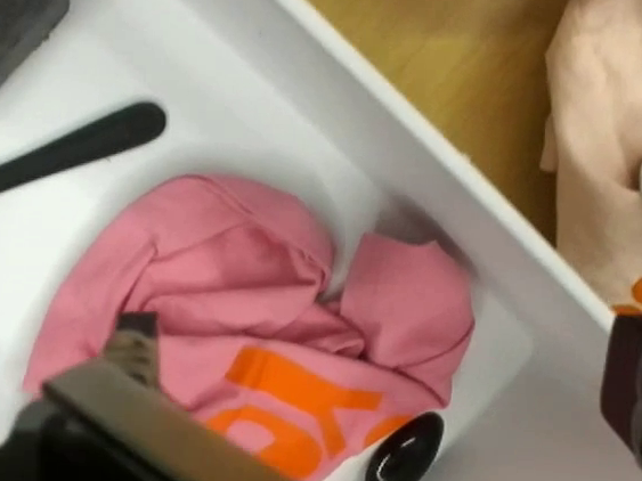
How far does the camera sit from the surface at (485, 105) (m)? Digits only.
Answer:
0.427
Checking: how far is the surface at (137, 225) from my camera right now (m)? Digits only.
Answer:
0.379
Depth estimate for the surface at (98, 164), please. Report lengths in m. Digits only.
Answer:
0.379
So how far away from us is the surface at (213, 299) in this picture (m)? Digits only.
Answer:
0.383
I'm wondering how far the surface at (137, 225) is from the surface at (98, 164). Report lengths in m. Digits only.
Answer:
0.034
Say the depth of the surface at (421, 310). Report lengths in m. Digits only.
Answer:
0.401
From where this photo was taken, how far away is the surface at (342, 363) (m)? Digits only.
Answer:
0.407
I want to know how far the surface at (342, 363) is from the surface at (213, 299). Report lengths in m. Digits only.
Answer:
0.072
